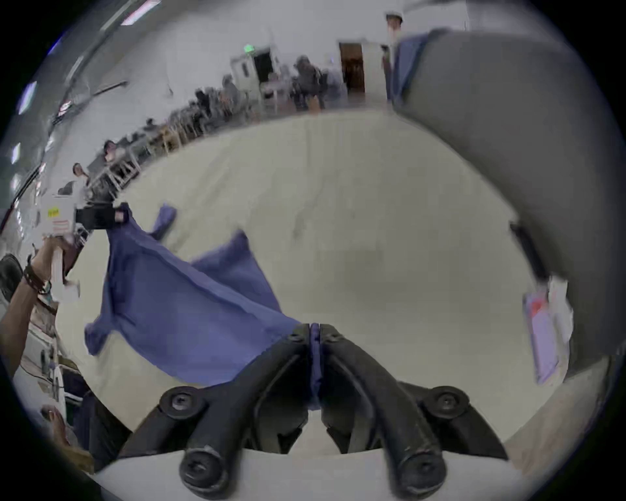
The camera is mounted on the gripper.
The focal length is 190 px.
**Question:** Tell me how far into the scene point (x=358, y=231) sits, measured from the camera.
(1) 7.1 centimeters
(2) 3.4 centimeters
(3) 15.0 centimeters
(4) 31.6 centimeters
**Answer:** 4

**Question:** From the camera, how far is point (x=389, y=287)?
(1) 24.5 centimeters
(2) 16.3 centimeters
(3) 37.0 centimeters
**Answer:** 1

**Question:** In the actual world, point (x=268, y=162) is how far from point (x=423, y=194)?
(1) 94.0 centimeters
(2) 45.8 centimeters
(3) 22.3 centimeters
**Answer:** 2

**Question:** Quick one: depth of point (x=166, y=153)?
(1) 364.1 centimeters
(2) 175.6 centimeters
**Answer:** 1

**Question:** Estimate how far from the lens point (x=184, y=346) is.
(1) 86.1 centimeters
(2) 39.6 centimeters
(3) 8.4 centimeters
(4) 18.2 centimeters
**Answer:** 4

